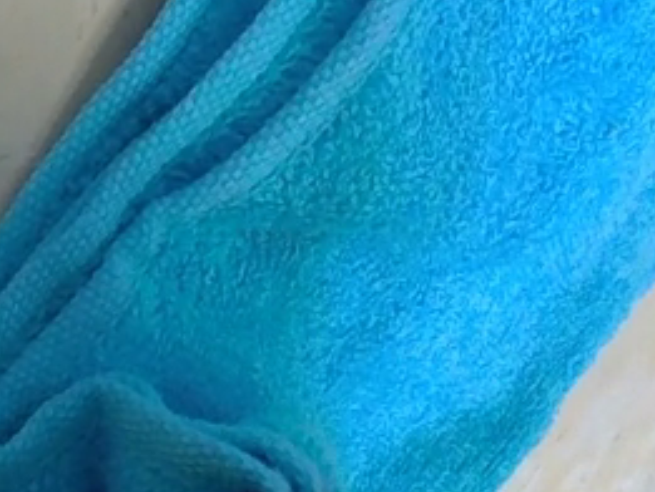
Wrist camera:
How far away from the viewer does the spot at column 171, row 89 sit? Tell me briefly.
It's 13.5cm away.
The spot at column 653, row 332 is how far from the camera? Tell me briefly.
33.6cm.
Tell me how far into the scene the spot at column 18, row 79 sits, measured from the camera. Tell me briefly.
Somewhere near 12.3cm.
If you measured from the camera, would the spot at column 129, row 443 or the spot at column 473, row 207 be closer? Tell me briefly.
Closer: the spot at column 129, row 443
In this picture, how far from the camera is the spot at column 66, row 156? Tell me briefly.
12.9cm.
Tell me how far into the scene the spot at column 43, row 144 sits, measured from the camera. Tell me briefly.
13.0cm.
